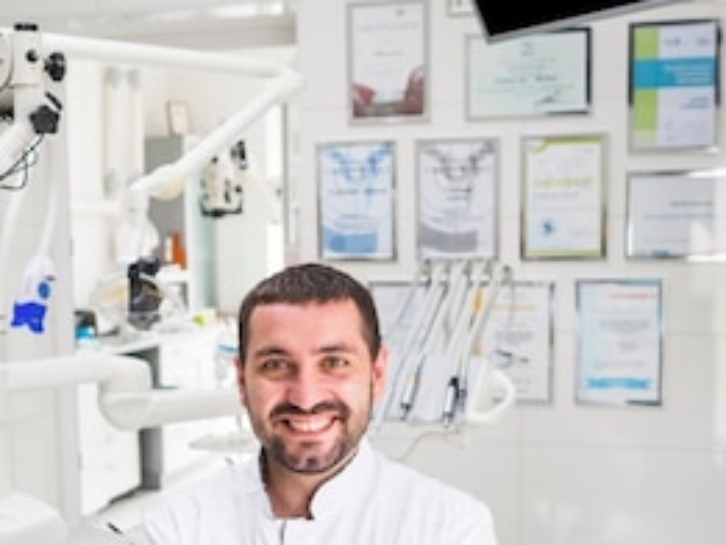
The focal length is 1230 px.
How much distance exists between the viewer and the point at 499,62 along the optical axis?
3.47 m

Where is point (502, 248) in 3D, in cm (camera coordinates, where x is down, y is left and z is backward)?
(-6, -39, -350)

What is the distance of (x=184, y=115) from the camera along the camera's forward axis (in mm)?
6452

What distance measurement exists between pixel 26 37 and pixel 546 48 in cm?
185

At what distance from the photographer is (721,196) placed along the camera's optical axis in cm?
333

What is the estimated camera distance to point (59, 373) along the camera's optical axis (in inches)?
93.9

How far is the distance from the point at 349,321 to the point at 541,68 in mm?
1887

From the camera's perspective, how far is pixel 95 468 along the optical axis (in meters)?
5.24

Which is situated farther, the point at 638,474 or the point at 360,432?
the point at 638,474

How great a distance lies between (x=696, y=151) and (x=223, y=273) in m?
3.37

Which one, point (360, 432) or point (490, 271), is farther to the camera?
point (490, 271)

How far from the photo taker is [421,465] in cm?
356

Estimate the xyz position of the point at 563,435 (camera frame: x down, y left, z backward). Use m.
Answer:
(0.46, -0.56, -3.46)

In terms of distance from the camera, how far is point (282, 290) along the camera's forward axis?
174cm

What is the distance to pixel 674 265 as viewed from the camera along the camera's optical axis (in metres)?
3.37

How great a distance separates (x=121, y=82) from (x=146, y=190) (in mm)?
3341

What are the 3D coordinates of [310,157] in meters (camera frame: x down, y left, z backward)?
(-0.33, 0.16, -3.62)

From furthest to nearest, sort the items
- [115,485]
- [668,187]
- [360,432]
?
1. [115,485]
2. [668,187]
3. [360,432]

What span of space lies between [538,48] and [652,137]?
1.30 ft

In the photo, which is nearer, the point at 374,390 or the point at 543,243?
the point at 374,390

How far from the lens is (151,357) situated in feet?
18.6

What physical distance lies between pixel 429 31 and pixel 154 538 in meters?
2.12

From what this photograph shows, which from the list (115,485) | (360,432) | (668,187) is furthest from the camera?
(115,485)
